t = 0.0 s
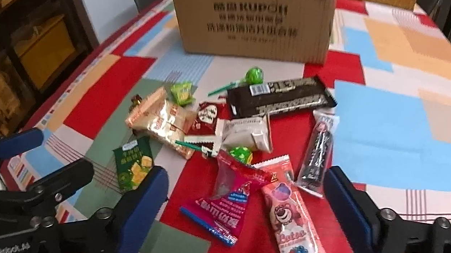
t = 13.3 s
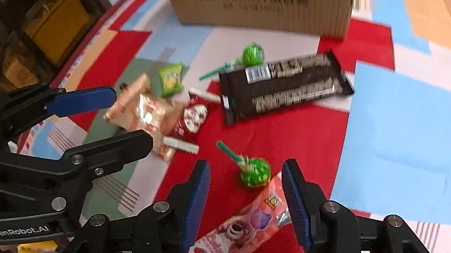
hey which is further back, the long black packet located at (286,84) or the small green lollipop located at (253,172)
The long black packet, it's more distant.
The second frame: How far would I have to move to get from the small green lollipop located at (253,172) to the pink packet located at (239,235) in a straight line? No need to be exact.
Approximately 5 cm.
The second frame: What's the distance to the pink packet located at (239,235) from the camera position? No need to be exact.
Roughly 15 cm from the viewpoint.
